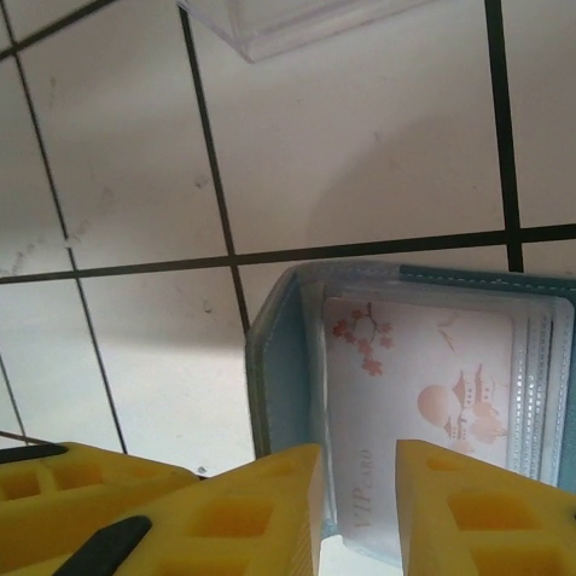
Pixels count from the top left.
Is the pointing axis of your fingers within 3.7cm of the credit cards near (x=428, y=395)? Yes.
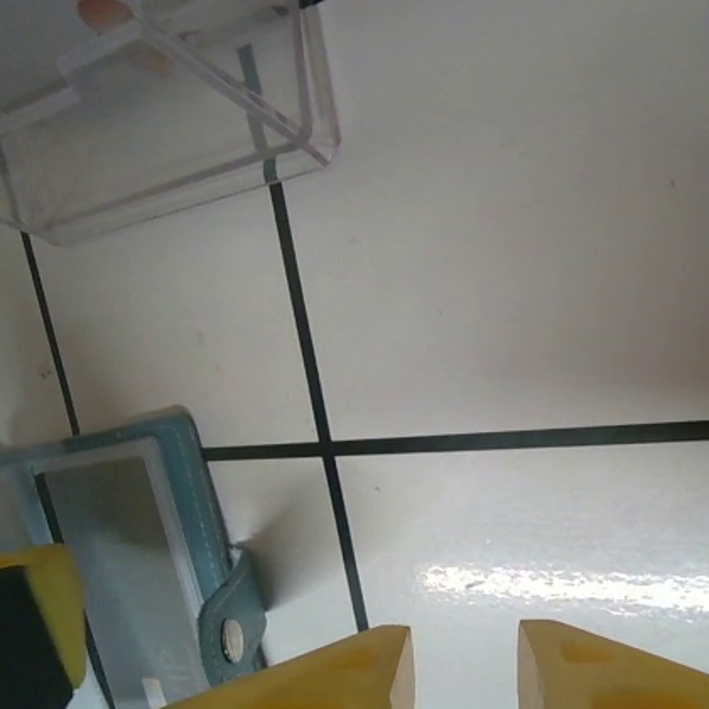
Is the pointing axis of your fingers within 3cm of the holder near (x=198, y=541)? No.
